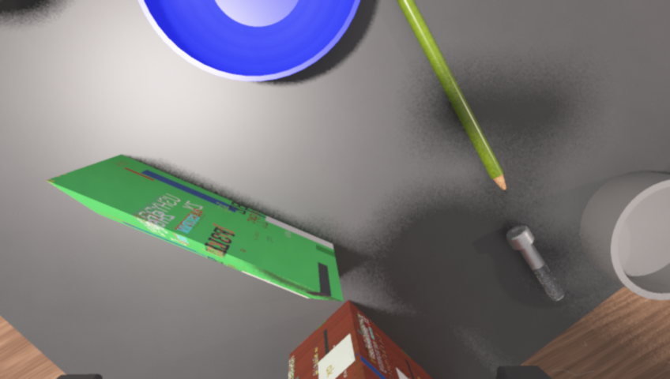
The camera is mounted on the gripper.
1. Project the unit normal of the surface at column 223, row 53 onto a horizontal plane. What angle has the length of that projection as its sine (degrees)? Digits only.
44
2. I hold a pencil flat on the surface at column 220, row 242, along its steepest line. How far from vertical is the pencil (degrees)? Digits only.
0
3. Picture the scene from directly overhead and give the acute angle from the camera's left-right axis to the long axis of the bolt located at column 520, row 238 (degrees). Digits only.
55
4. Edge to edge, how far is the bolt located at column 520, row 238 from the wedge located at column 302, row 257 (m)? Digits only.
0.092
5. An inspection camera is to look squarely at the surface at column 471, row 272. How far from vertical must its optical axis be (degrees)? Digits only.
0
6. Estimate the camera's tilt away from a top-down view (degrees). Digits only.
12
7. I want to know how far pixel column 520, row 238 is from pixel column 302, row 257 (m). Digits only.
0.116
